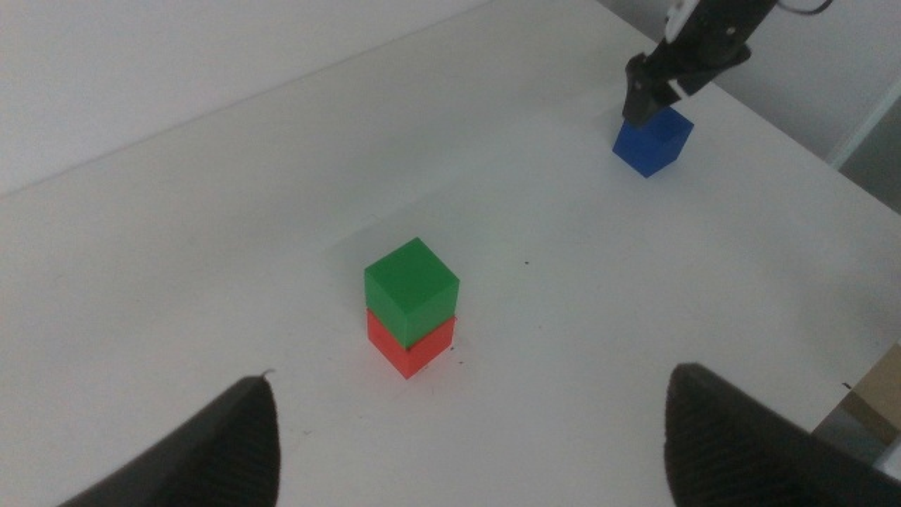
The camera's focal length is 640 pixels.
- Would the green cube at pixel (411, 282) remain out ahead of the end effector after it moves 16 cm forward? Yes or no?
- Yes
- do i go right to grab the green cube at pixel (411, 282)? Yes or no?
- No
